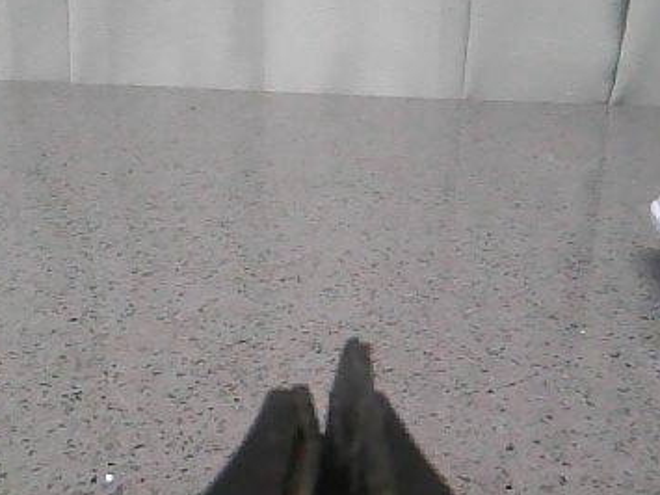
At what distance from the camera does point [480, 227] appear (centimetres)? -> 45.4
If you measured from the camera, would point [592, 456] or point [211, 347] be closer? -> point [592, 456]
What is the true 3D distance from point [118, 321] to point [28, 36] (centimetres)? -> 44.6
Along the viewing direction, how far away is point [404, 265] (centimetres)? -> 41.1
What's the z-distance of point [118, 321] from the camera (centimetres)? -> 35.3
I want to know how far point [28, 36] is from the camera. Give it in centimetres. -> 72.3
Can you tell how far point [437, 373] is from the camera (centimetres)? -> 32.3
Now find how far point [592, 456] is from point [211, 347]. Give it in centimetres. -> 13.9
